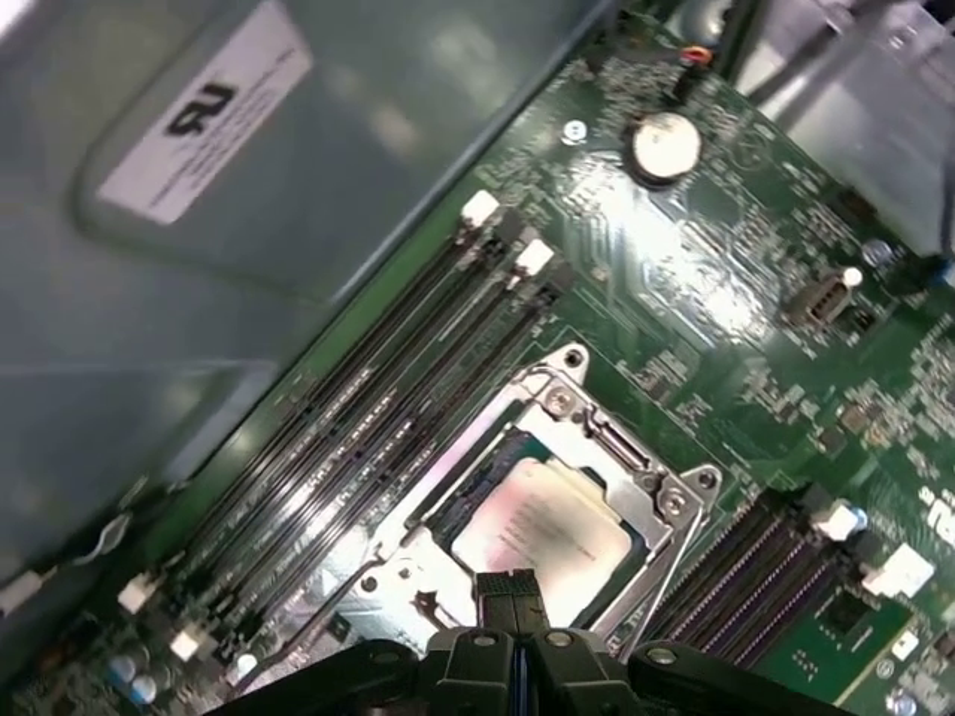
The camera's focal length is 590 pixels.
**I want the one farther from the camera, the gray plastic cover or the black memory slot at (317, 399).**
The black memory slot.

